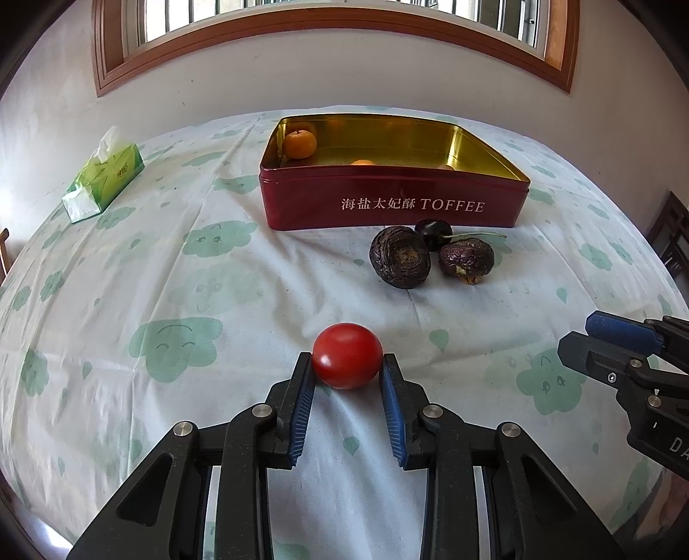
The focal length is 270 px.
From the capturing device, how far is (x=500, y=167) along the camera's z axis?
22.5cm

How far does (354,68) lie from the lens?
49.9cm

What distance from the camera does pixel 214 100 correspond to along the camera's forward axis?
514 mm

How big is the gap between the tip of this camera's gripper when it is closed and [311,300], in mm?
43

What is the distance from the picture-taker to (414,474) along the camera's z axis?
3.70 inches

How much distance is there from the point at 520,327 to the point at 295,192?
179 millimetres

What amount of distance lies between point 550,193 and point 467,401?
0.360 m

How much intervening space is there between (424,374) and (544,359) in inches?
3.37

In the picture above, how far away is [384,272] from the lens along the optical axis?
0.152 meters

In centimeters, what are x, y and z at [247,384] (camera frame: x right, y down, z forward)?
(-5.0, 4.6, 12.0)

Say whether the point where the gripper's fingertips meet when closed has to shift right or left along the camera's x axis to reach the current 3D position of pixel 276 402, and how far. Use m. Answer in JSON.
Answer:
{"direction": "left", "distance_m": 0.025}

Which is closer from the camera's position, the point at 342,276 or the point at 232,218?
the point at 342,276

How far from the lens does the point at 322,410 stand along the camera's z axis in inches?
4.48

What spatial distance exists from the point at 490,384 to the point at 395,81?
73.0 cm

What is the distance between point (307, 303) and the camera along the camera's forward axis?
0.154 metres

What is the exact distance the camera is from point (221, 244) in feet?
0.613

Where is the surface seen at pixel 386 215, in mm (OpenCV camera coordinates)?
(30, -59, 198)

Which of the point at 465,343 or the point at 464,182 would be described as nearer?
the point at 465,343

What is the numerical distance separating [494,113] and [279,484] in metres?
0.925

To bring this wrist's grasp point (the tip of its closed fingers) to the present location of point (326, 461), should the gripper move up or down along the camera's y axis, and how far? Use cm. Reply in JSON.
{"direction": "down", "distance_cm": 3.9}

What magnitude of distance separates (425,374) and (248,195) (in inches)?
8.62

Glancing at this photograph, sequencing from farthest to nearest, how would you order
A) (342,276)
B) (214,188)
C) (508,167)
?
(214,188)
(508,167)
(342,276)

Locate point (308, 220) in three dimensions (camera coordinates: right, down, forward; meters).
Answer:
(-0.029, -0.054, 0.194)

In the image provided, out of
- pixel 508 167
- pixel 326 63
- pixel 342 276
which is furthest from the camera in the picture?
pixel 326 63

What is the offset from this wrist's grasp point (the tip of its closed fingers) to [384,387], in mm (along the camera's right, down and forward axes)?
(16, 5, -25)

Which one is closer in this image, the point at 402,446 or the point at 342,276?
the point at 402,446

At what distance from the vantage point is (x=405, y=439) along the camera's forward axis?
0.230ft
